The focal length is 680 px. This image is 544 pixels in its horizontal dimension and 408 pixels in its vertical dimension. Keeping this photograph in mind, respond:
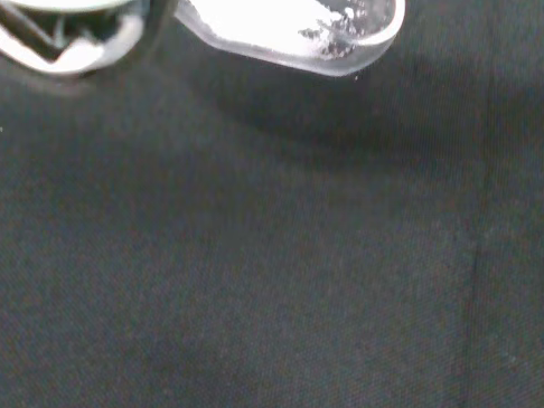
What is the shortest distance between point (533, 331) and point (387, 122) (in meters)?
0.06

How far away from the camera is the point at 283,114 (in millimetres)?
177

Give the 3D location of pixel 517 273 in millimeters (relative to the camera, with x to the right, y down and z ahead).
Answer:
(58, 16, 162)

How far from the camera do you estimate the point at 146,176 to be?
0.17 meters

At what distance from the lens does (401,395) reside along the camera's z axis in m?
0.15

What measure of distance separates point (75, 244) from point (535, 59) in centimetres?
13.2

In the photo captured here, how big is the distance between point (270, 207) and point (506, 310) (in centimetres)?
5.9

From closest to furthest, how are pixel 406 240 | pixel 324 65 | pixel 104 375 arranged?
pixel 104 375 < pixel 406 240 < pixel 324 65

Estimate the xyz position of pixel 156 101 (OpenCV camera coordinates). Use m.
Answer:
(-0.030, -0.027, 0.176)

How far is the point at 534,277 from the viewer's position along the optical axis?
0.532 ft

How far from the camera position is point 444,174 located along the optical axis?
17.3cm

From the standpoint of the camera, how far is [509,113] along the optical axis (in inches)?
7.21

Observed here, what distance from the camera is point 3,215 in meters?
0.16

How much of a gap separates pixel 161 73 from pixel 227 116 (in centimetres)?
2.2

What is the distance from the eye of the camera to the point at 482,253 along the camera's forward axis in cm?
16.4

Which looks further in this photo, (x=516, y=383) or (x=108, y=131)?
(x=108, y=131)

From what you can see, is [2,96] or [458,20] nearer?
[2,96]

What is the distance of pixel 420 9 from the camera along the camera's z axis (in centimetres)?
19.7

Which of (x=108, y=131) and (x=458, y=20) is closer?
(x=108, y=131)

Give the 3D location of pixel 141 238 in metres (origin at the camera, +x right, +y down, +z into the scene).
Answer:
(-0.030, 0.008, 0.158)

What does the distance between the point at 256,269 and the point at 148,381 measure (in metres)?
0.03

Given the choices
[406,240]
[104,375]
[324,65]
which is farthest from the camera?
[324,65]

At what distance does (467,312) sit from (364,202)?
0.04 metres
